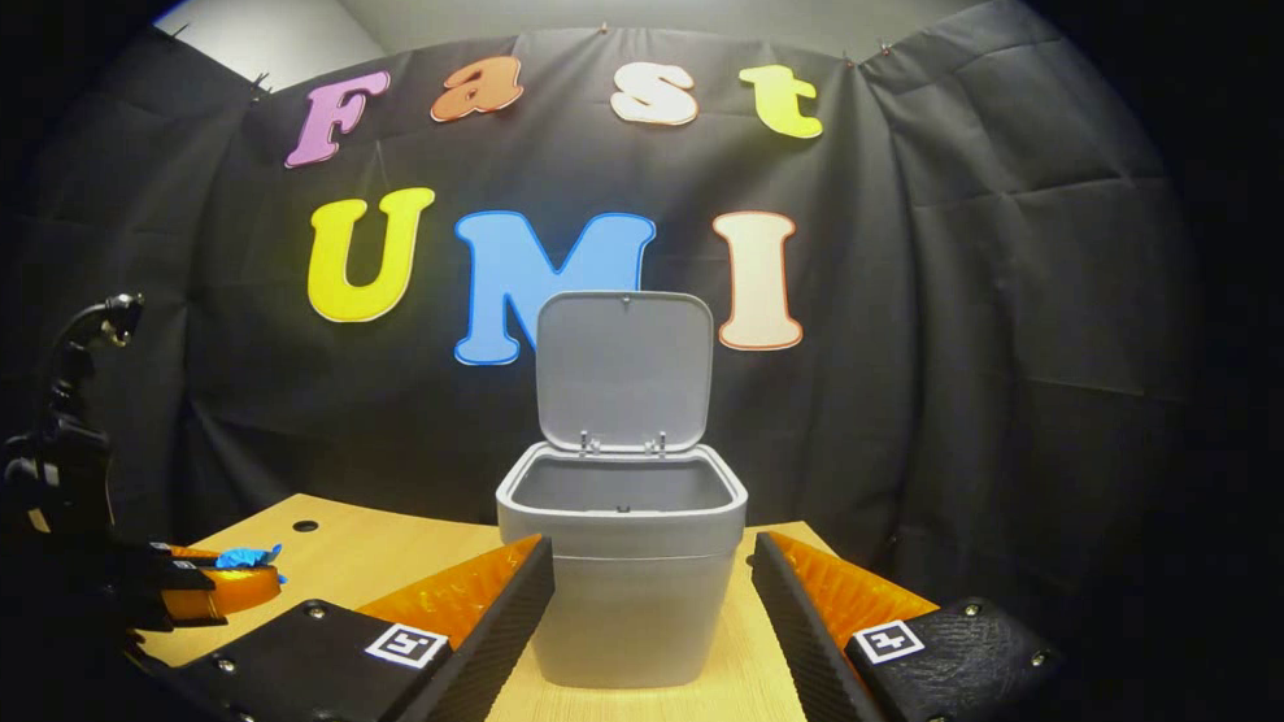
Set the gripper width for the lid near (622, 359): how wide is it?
Probably around 197 mm.
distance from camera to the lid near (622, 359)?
It's roughly 455 mm from the lens.
